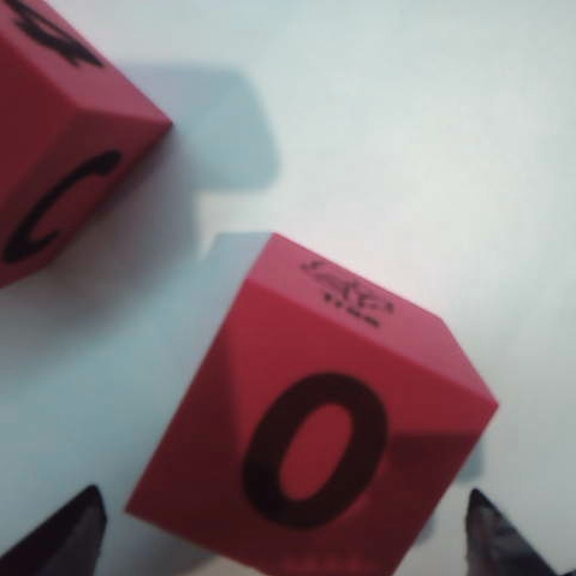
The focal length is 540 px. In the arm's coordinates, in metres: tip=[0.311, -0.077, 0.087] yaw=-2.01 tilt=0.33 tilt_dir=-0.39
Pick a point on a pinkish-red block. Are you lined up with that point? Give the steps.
Pinkish-red block: at (315, 421)
Going straight down, the gripper lands at: (285, 493)
Gap right in the picture ≈ 0.005 m
Gap up in the picture ≈ 0.015 m
Picture right, in the arm's axes = (cos(yaw), sin(yaw)) = (cos(-2.01), sin(-2.01)) = (-0.425, -0.905)
Picture up, in the arm's axes = (-sin(yaw), cos(yaw)) = (0.905, -0.425)
Move = gap right · picture right + gap up · picture up = 0.005 · (-0.425, -0.905) + 0.015 · (0.905, -0.425) = (0.011, -0.011) m
Goal = tip + move = (0.311, -0.077) + (0.011, -0.011) = (0.322, -0.088) m
Length of the move = √(0.011² + (-0.011)²) = 0.016 m
Lined up (within 0.02 m)? 0.016 < 0.02, so yes
